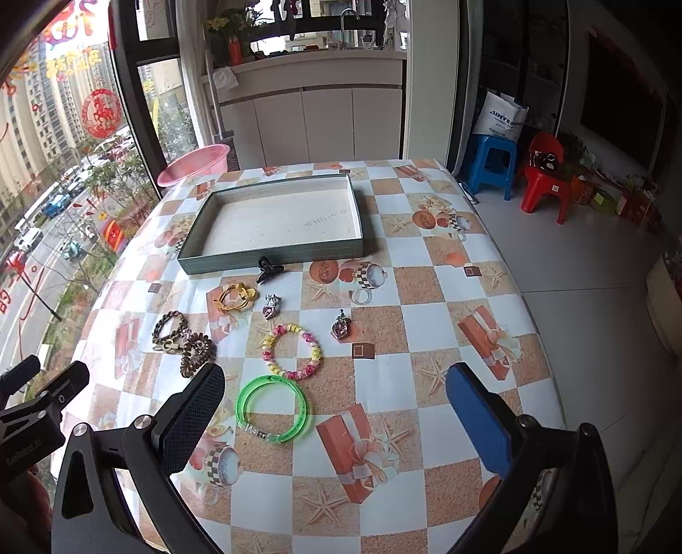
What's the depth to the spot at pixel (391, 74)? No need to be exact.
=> Close to 105cm.
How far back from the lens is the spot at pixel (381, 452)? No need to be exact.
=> 22cm or so.
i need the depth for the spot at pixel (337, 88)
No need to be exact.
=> About 115cm from the camera.
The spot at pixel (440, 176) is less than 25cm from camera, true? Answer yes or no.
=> No.
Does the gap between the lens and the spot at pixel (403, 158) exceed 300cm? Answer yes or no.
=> No.
